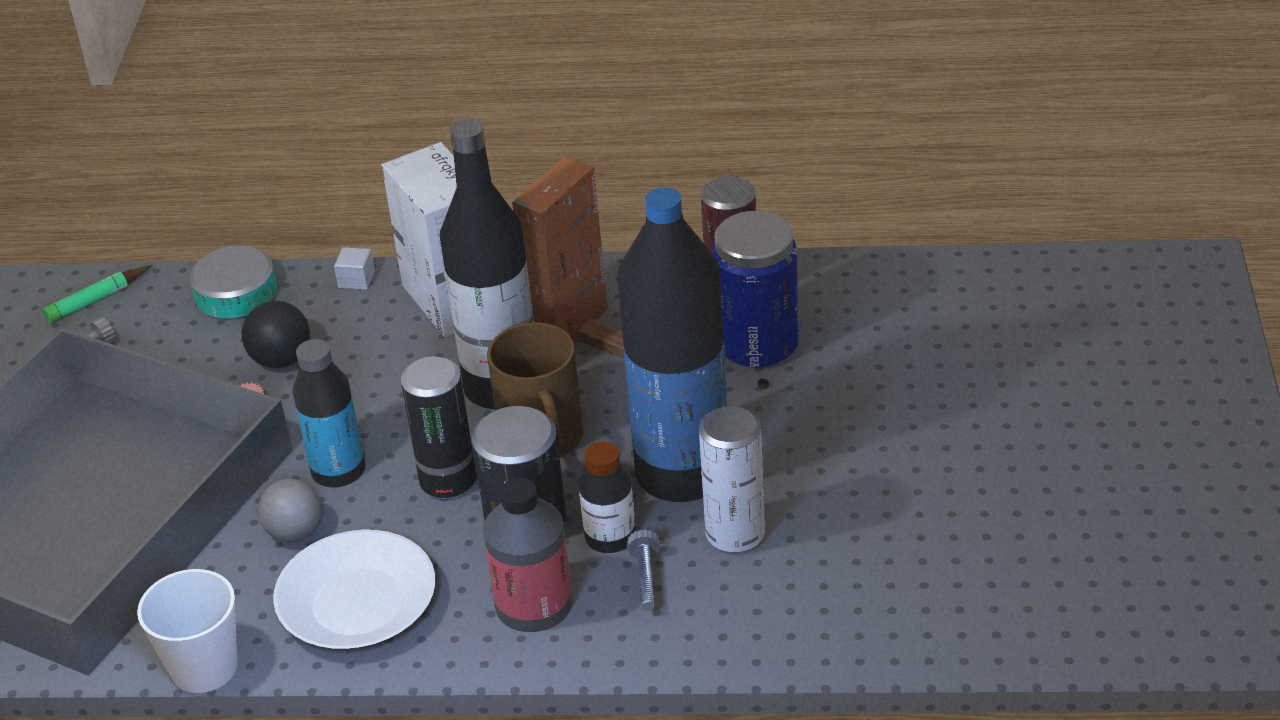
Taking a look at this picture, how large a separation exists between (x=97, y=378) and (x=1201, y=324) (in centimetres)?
108.0

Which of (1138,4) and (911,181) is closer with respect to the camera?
(911,181)

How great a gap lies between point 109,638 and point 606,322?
58.9 centimetres

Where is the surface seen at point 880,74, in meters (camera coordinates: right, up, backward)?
(0.406, 0.482, -3.719)

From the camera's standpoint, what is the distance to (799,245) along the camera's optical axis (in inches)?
133.09

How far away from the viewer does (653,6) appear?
392.9 cm

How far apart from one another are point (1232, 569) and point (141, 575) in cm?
94.4

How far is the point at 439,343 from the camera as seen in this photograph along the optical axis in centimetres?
219.1

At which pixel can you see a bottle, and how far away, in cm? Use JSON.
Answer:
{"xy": [670, 347], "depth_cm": 187.8}

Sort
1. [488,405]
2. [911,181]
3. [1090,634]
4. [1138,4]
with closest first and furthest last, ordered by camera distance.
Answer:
[1090,634] < [488,405] < [911,181] < [1138,4]

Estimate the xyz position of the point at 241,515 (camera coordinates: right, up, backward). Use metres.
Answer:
(-0.366, -0.143, -2.023)

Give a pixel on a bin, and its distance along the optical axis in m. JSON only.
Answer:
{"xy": [115, 486], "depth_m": 2.059}

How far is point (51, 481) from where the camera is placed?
2070mm

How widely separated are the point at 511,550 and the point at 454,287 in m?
0.307

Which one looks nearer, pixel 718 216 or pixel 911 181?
pixel 718 216

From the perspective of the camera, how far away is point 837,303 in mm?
2198

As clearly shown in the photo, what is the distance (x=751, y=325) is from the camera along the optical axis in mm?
2091

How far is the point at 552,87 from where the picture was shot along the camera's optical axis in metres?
3.754

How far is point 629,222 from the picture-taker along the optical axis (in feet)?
11.326
